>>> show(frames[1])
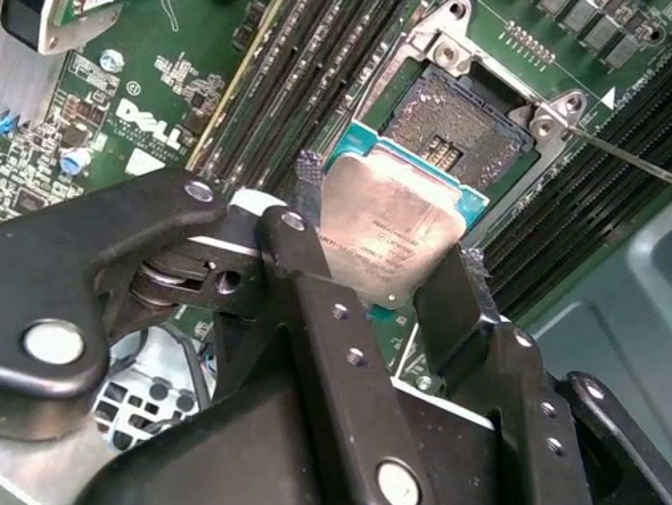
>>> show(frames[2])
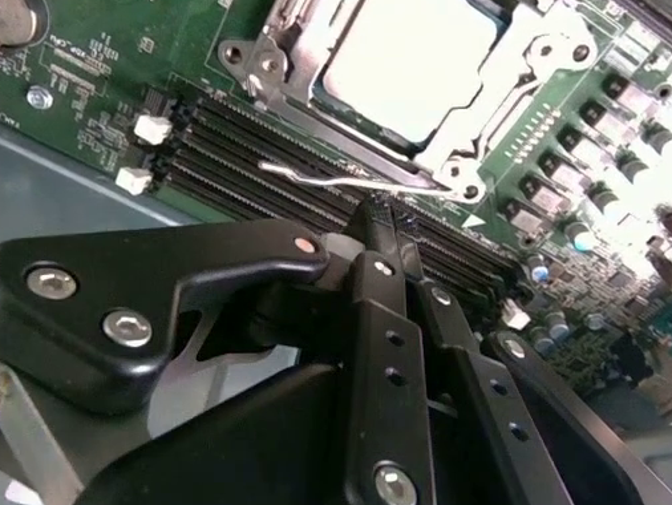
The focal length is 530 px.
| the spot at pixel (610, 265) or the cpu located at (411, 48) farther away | the spot at pixel (610, 265) |
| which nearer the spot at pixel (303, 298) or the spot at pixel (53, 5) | the spot at pixel (303, 298) |
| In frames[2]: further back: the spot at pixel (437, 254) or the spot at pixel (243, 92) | the spot at pixel (437, 254) |
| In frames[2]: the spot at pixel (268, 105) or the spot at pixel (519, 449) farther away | the spot at pixel (268, 105) |
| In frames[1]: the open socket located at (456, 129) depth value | 198 millimeters |
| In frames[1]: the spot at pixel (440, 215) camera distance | 144 millimeters |
